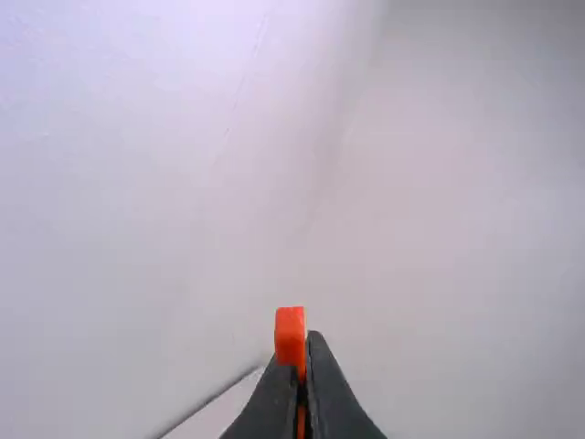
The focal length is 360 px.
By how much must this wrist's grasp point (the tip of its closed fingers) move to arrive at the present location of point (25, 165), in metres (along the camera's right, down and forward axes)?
(-0.251, -0.087, 0.226)

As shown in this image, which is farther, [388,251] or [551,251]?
[388,251]

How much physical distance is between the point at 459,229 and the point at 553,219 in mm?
189

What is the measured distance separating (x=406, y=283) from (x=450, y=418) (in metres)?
0.335

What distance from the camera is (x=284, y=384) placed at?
2.61 inches

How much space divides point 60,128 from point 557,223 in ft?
2.922

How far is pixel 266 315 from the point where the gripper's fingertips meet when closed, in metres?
0.895

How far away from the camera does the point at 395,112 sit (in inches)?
35.53

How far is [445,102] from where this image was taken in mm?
852

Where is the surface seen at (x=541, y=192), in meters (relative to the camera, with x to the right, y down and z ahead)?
(0.525, -0.066, 0.770)

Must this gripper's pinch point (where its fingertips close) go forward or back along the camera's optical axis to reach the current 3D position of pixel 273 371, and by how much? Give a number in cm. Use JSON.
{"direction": "back", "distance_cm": 2.4}

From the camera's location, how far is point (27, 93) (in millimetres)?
302

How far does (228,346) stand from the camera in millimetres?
835

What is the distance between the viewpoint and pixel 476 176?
2.704 ft

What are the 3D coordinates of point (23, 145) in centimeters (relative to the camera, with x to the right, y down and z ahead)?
(-24.7, -6.9, 31.5)

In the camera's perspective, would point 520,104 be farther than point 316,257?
No

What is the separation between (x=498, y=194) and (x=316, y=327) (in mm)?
573

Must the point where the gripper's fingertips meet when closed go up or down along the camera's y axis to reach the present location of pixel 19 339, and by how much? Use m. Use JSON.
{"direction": "down", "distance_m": 0.092}

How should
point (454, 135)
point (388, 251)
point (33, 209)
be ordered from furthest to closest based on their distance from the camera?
point (388, 251) → point (454, 135) → point (33, 209)

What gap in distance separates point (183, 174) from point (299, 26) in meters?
0.327

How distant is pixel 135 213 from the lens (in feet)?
1.491

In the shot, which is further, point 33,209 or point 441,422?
point 441,422

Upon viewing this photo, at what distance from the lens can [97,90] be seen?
1.150 ft

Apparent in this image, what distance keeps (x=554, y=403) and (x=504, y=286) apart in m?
0.264

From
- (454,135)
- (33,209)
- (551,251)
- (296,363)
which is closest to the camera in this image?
(296,363)

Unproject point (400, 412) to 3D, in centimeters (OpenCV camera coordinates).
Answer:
(25.6, 48.1, 90.1)

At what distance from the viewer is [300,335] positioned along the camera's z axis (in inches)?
2.84
